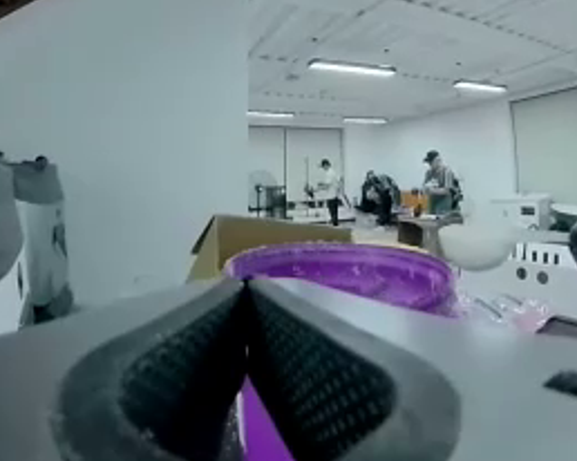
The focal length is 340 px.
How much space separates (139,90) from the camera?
4.302 feet

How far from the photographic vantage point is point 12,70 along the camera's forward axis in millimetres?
1003

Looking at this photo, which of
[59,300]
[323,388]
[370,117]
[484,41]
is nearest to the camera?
[323,388]

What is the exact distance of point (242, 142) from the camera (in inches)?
65.73

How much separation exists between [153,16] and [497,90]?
213.78 inches

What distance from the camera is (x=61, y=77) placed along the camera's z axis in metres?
1.12

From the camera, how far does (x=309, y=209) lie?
5.69 m

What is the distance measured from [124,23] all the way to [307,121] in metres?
4.13

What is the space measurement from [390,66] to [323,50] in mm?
1059

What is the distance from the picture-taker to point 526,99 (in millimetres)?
5084

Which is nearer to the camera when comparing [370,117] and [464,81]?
[464,81]

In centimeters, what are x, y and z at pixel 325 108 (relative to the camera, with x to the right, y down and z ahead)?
(57.6, -174.6, 473.3)

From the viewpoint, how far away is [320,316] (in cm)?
9.0

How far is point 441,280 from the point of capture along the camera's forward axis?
25.0 centimetres

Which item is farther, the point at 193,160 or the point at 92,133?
the point at 193,160

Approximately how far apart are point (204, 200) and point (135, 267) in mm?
461

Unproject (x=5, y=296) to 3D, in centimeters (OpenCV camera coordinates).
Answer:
(-31.7, 10.0, 32.7)

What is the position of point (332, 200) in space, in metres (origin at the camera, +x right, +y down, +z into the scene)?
(0.722, -0.480, 5.660)

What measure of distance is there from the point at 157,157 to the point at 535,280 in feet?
10.08

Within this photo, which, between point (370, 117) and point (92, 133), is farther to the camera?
point (370, 117)

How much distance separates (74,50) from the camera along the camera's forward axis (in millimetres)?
1107

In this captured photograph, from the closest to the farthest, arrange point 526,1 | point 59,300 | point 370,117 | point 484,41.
1. point 59,300
2. point 526,1
3. point 484,41
4. point 370,117

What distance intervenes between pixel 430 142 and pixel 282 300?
621.8 cm
